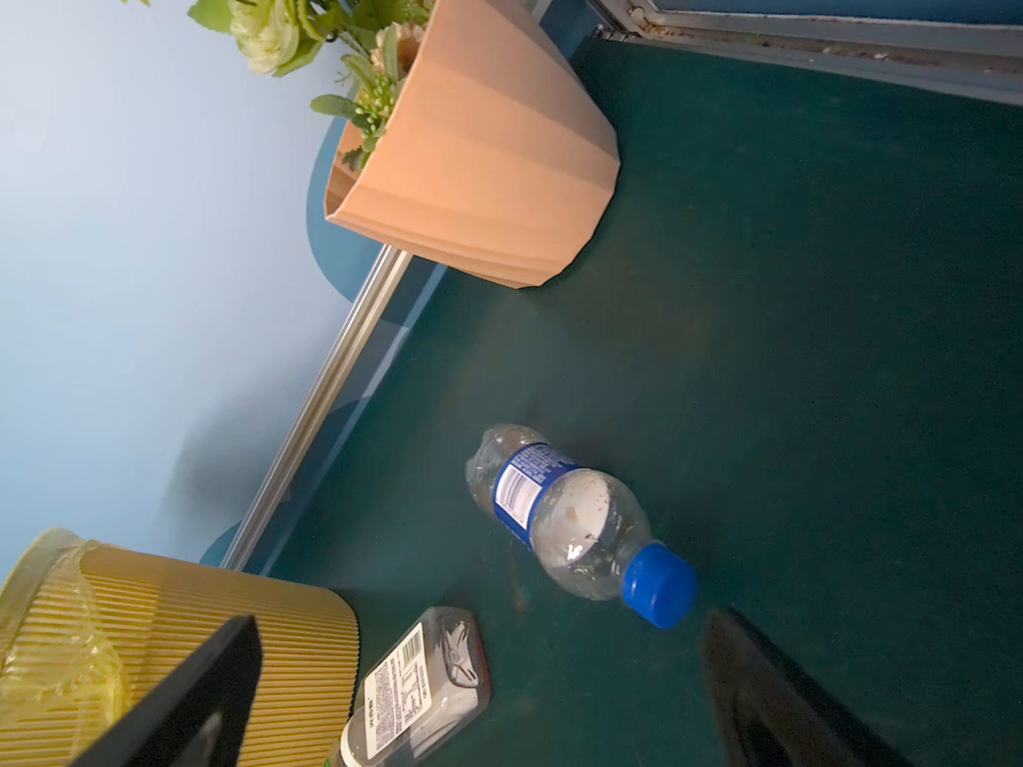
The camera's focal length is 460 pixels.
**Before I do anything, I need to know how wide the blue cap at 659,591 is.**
Edge to edge, the blue cap at 659,591 spans 3cm.

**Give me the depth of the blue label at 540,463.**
The z-distance from the camera to the blue label at 540,463 is 27cm.

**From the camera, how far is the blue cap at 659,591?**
Along the camera's viewing axis, the blue cap at 659,591 is 20cm out.

